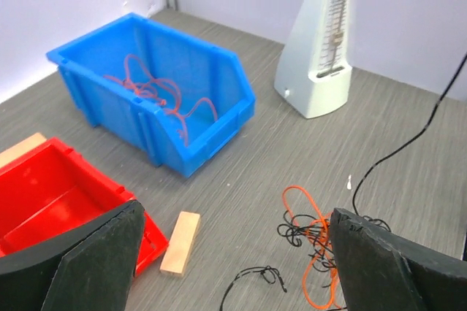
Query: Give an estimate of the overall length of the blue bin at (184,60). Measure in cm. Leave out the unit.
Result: 25.3
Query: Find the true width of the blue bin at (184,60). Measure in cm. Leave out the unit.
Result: 17.2
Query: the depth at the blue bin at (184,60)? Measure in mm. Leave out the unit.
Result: 474
